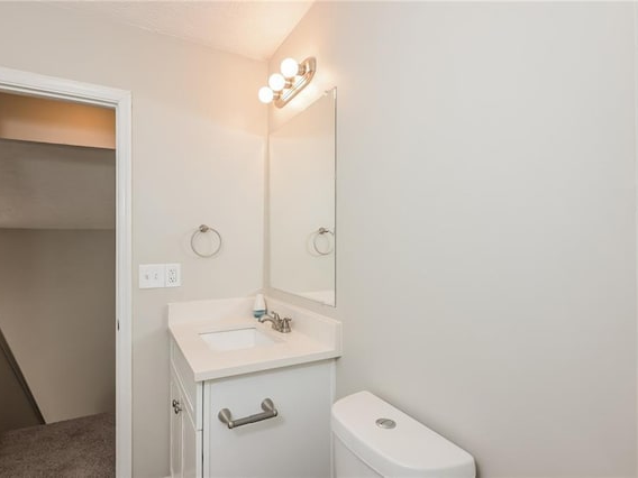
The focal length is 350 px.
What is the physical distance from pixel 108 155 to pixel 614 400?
9.45 feet

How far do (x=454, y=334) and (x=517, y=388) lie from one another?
190 millimetres

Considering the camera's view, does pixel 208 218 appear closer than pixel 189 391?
No

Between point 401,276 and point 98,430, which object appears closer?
point 401,276

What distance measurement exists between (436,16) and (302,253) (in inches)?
41.8

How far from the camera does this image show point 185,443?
138 cm

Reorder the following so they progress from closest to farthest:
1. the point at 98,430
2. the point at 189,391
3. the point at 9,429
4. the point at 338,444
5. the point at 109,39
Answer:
the point at 338,444, the point at 189,391, the point at 109,39, the point at 98,430, the point at 9,429

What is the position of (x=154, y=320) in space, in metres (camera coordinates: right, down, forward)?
(-0.85, 0.42, 1.78)

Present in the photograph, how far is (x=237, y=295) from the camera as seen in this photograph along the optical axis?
6.56 feet

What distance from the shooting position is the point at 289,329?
1.65 meters

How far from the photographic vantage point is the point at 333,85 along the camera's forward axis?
1496mm

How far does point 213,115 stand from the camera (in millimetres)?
1933

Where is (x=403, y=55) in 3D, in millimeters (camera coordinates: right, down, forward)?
(274, -595, 1139)

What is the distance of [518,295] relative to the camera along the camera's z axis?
2.65ft

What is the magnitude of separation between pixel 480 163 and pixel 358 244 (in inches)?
21.4

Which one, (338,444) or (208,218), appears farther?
(208,218)

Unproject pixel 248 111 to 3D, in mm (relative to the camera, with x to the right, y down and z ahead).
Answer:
(-413, -748, 2039)

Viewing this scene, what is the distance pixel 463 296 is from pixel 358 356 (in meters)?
0.53

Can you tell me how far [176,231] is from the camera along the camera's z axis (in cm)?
183

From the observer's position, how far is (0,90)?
152 centimetres

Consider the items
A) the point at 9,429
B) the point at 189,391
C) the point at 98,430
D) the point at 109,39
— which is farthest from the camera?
the point at 9,429

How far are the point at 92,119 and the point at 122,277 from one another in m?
1.15

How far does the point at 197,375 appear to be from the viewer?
114 cm
